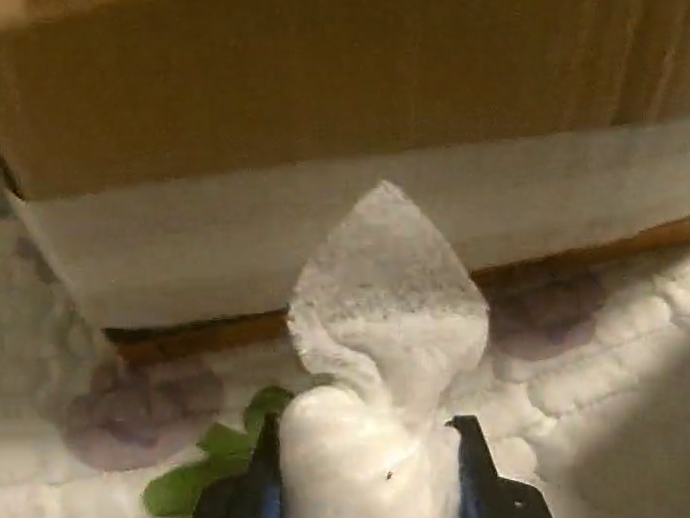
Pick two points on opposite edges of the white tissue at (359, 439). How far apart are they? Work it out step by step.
Actual size ≈ 3.2 cm
Edges: (280, 437), (457, 443)
Apparent size = √((457 - 280)² + (443 - 437)²) = 177 px
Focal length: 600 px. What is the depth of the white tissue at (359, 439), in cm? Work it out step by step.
Depth = focal length × actual size / apparent size = 600 × 3.2 / 177 = 10.8 cm
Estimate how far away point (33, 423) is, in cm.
14.3
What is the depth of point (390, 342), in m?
0.114
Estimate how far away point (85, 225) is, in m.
0.113
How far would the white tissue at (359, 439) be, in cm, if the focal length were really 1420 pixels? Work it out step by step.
Depth = focal length × actual size / apparent size = 1420 × 3.2 / 177 = 25.7 cm
